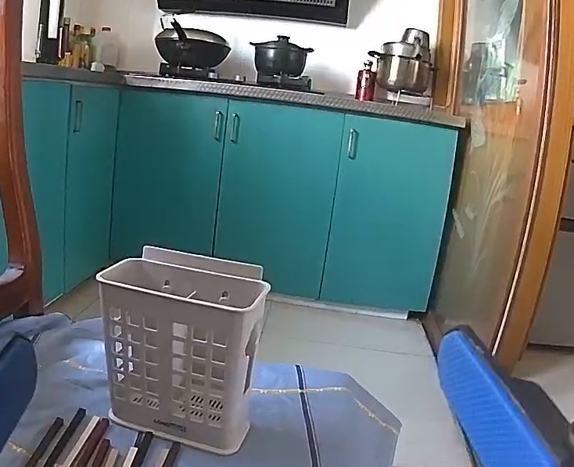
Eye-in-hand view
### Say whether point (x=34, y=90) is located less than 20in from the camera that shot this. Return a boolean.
false

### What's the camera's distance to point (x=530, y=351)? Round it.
166cm

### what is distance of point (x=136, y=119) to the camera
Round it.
173cm

